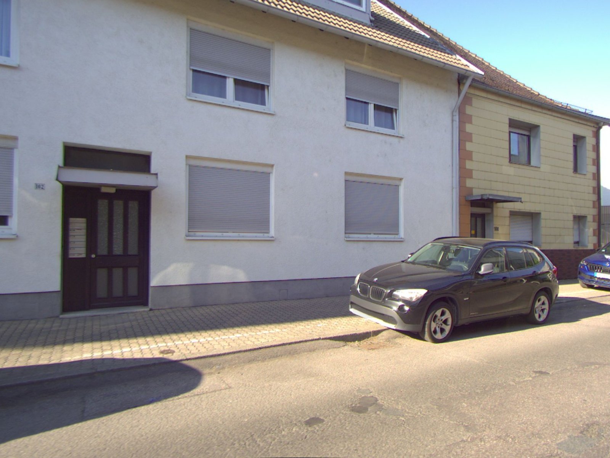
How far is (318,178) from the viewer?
29.7 ft

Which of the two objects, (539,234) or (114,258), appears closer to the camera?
(114,258)

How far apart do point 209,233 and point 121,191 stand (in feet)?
6.53

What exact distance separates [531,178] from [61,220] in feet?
46.3

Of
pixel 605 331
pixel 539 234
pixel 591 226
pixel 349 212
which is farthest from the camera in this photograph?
pixel 591 226

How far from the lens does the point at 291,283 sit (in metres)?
8.66

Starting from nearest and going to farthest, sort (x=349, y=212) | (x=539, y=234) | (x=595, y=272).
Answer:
(x=349, y=212) → (x=595, y=272) → (x=539, y=234)

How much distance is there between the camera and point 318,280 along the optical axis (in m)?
9.04

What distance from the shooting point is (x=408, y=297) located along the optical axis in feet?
19.3

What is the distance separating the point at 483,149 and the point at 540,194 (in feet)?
11.0

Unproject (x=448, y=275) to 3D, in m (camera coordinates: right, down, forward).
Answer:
(2.40, 0.74, 6.28)

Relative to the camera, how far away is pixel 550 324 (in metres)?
7.32

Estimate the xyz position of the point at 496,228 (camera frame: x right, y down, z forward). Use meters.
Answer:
(6.28, -0.01, 12.38)

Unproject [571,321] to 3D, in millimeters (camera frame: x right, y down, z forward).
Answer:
(5351, 1781, 7581)

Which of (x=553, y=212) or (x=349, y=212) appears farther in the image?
(x=553, y=212)

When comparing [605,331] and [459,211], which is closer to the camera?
[605,331]

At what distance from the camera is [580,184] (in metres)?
14.9

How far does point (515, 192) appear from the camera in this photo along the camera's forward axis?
12851 millimetres

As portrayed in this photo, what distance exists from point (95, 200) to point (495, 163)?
11601 mm

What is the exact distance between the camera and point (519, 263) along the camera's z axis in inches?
296

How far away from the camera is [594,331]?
677 cm

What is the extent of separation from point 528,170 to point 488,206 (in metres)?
2.43

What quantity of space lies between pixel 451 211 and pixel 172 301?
817cm
